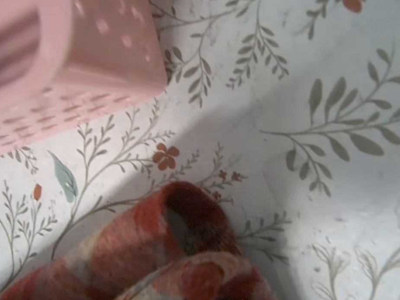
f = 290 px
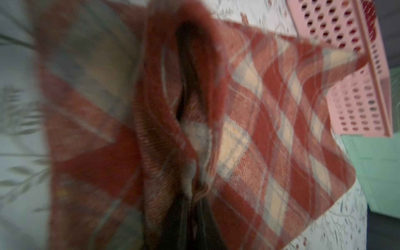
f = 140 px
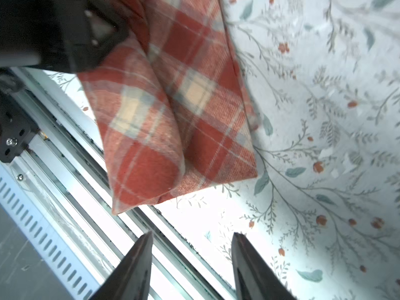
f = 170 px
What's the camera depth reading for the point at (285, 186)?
The point at (285, 186) sits 20.9 cm from the camera.
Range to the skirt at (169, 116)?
The skirt at (169, 116) is at a depth of 16.5 cm.
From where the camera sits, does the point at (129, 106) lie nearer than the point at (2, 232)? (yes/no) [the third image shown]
yes
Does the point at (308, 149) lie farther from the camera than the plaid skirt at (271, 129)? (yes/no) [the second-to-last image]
yes
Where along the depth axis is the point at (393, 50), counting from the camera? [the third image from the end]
The camera depth at the point at (393, 50) is 12.0 cm.
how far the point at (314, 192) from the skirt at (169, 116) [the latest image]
Straight-line distance, the point at (314, 192) to the skirt at (169, 116): 18.9 cm.
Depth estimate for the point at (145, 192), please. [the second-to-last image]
Seen from the camera, the point at (145, 192) lies at a depth of 9.0 cm.
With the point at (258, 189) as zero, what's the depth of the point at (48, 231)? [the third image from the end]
The point at (48, 231) is more remote from the camera than the point at (258, 189) by 4.9 cm.
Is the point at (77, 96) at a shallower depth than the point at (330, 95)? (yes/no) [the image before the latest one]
yes
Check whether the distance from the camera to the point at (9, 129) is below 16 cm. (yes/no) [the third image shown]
no
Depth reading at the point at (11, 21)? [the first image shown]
The camera sees the point at (11, 21) at a depth of 18.4 cm.
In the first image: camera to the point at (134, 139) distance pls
Seen from the camera, the point at (134, 139) lies at a depth of 16.6 cm.
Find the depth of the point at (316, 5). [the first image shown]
The camera depth at the point at (316, 5) is 13.0 cm.
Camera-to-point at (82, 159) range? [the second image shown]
The estimated depth of the point at (82, 159) from the camera is 8.1 cm.
